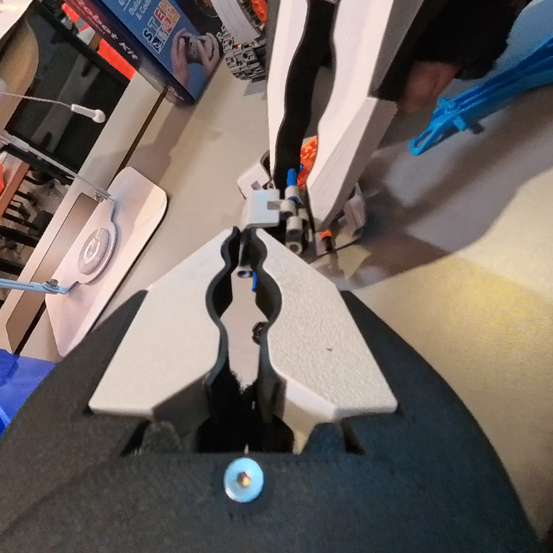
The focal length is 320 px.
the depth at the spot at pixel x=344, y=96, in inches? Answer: approximately 4.7 inches
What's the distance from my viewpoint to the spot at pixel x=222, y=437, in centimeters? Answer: approximately 19.9 centimeters
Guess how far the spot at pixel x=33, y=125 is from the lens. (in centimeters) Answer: approximately 110.5 centimeters
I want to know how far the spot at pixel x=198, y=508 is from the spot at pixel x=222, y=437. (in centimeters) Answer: approximately 16.7 centimeters
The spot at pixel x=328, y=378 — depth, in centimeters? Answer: approximately 7.2 centimeters
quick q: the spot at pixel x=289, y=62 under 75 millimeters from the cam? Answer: no
